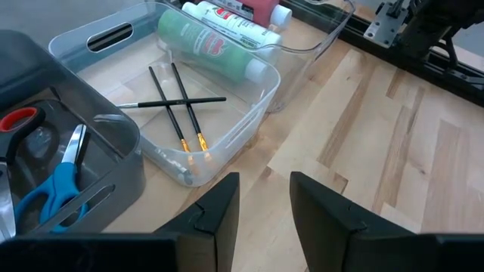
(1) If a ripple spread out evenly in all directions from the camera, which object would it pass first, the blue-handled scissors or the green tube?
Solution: the blue-handled scissors
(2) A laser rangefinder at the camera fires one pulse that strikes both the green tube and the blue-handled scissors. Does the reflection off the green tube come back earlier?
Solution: no
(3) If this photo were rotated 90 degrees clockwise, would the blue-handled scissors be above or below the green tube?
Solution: above
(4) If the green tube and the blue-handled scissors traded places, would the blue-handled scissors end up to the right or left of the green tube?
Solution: right
